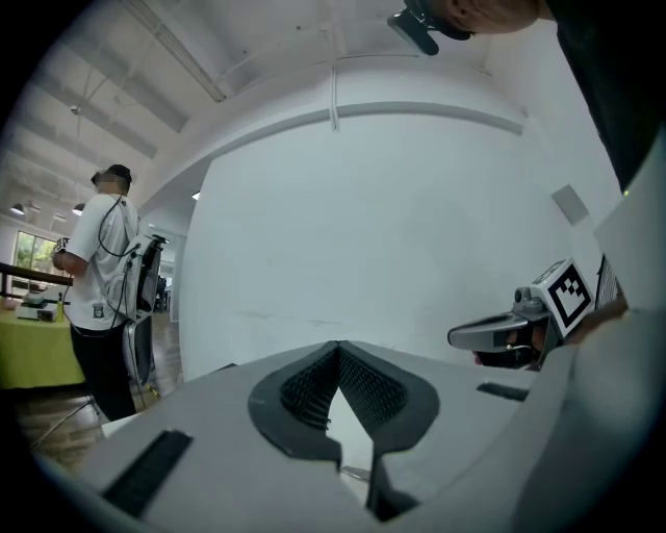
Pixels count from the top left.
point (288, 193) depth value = 27 inches
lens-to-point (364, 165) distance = 25 inches
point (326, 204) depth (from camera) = 25 inches
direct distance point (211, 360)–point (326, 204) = 39 inches
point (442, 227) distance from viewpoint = 20 inches
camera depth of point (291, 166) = 28 inches
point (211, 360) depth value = 25 inches
